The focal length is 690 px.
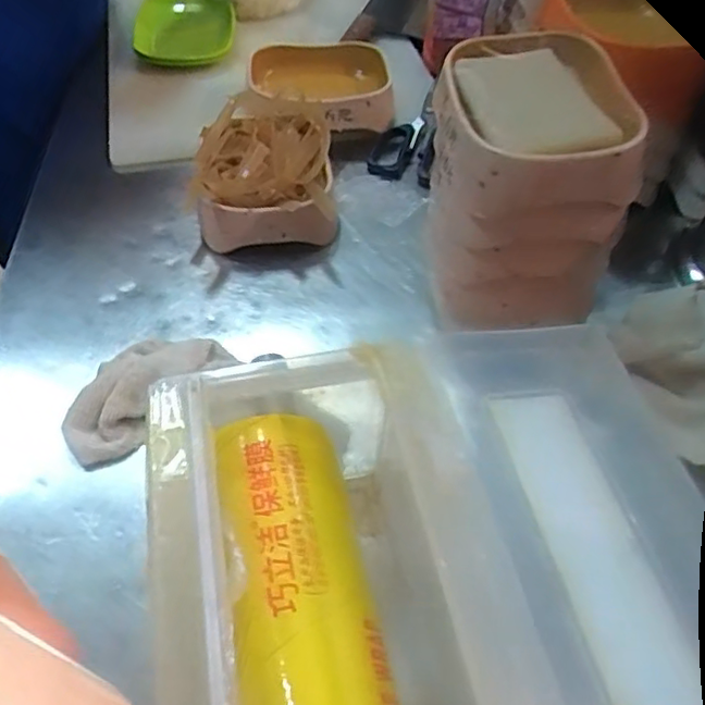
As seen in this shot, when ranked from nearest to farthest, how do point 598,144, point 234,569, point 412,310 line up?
point 234,569 → point 598,144 → point 412,310

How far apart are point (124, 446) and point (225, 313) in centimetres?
14.3

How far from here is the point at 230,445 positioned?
372 mm

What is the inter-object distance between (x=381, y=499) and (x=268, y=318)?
184 millimetres

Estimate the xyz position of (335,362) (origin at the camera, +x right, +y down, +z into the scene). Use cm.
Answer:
(-0.9, 0.5, 36.1)

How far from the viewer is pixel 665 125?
61.9 cm

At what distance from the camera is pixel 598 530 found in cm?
31.7

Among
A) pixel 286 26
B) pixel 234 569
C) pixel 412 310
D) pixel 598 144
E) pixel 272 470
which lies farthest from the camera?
pixel 286 26

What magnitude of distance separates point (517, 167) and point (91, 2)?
24.43 inches

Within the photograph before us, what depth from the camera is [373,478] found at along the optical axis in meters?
0.453

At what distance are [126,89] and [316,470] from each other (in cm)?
60.9

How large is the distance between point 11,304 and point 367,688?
1.424 ft

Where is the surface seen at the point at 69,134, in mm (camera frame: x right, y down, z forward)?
(-290, -223, 702)

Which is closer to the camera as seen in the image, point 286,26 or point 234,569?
point 234,569

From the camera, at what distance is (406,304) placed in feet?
1.859

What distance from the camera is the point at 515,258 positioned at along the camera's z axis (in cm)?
47.1

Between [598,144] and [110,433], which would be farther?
[110,433]

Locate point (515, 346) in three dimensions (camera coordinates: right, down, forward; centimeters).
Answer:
(9.1, -0.3, 38.4)

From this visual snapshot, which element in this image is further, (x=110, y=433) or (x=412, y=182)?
(x=412, y=182)

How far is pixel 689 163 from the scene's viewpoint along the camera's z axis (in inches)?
24.50

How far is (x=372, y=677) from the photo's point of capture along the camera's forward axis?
311mm

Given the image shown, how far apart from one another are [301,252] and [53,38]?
33.2 cm

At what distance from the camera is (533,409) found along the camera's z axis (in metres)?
0.355
